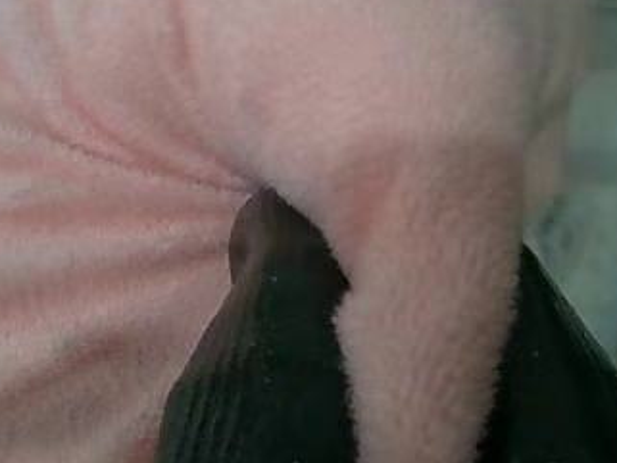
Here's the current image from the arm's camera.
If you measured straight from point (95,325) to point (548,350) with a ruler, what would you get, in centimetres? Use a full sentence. A string stretched from point (95,325) to point (548,350) would measure 5.9 cm.
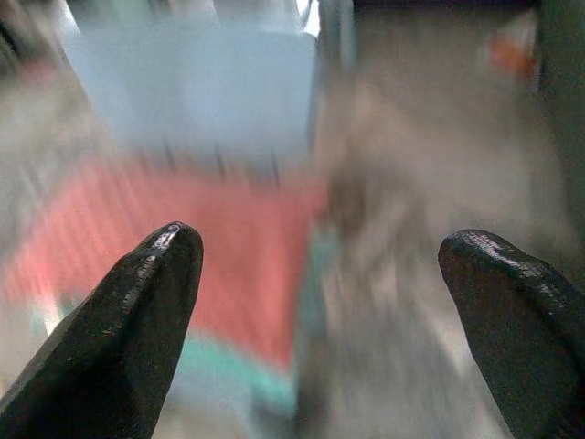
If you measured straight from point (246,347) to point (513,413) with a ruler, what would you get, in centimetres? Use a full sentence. A string stretched from point (246,347) to point (513,413) would measure 38.4 cm.
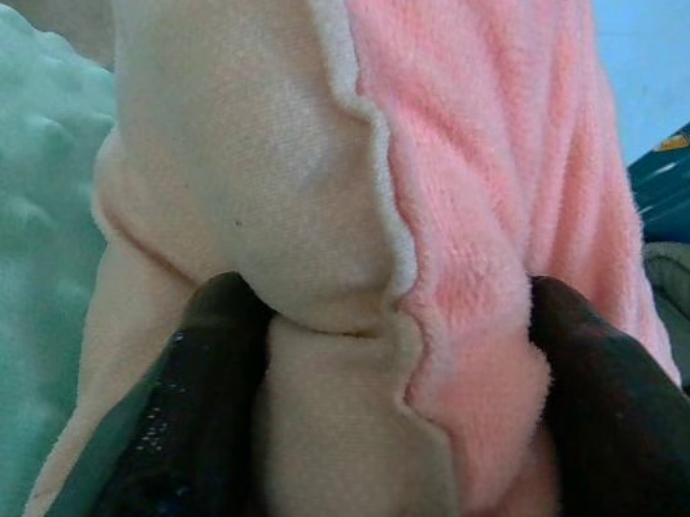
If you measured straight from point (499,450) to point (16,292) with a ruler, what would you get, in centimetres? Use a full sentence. A string stretched from point (499,450) to point (16,292) would measure 10.6 cm.
